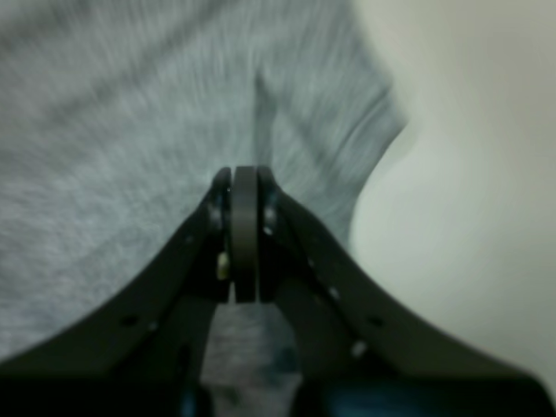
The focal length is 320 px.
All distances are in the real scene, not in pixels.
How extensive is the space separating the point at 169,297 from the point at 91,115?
0.142 metres

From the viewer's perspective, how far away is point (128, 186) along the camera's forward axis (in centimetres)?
16.0

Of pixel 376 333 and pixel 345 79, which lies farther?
pixel 345 79

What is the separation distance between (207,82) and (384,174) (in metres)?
0.103

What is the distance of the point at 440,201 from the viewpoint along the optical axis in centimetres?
15.9

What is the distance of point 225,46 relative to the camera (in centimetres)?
16.8

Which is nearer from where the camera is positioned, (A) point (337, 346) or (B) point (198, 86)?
(A) point (337, 346)

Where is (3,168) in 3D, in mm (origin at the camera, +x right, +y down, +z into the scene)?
(-142, -20, 159)

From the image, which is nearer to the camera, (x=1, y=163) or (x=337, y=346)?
(x=337, y=346)

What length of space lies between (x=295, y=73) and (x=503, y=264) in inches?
5.55

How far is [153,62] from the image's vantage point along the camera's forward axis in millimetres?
165

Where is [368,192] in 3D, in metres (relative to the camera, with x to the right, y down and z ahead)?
(0.045, -0.008, 0.158)

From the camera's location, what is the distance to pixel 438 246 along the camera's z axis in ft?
0.510

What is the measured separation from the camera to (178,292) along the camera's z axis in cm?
6.5

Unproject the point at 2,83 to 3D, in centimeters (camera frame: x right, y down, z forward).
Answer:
(-14.2, -6.5, 15.9)

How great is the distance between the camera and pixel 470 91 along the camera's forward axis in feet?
0.556

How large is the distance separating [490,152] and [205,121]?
14.7 centimetres

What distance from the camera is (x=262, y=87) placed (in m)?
0.166

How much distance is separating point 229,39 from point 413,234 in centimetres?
13.9

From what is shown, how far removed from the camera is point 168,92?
16.5 centimetres

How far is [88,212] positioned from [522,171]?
222mm
